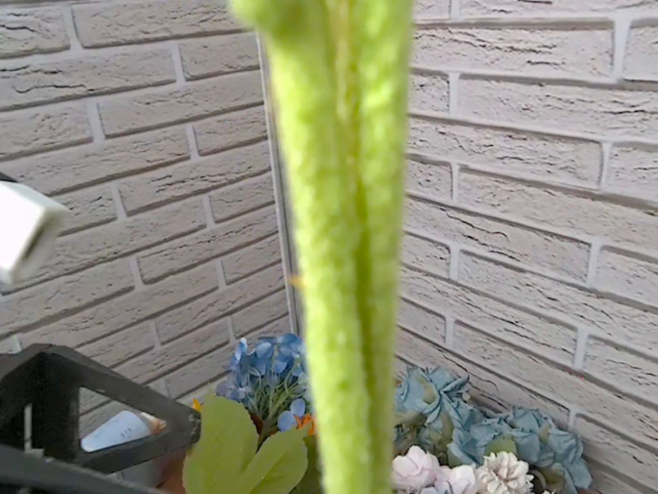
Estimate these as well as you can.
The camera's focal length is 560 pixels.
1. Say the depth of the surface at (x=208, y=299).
approx. 851 mm
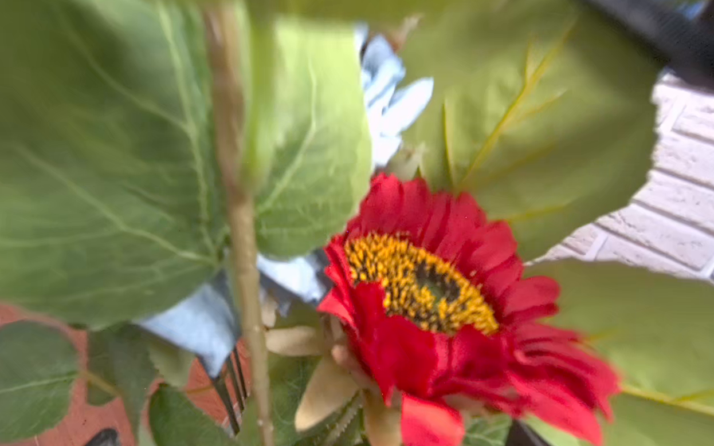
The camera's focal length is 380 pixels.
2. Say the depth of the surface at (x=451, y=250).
approx. 131 mm
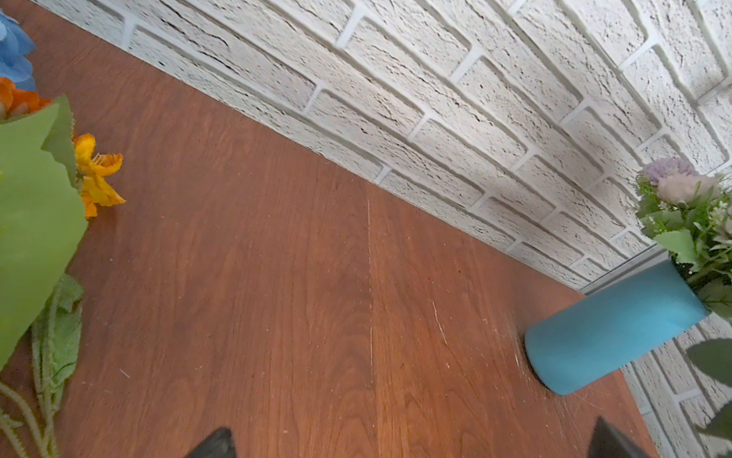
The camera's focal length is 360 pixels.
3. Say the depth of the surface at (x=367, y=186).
approx. 504 mm
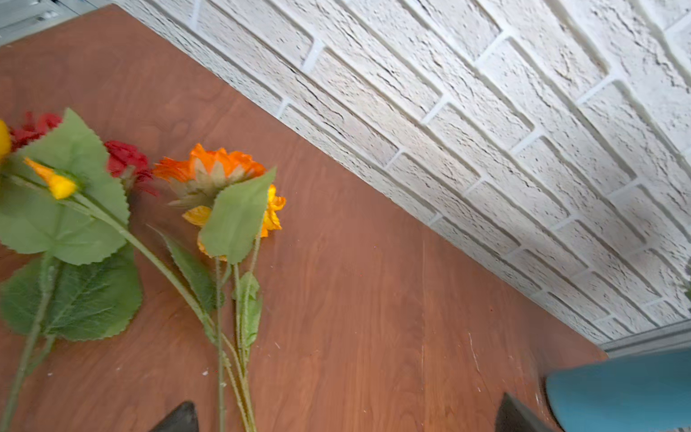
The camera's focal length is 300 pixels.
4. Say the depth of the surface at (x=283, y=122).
approx. 487 mm
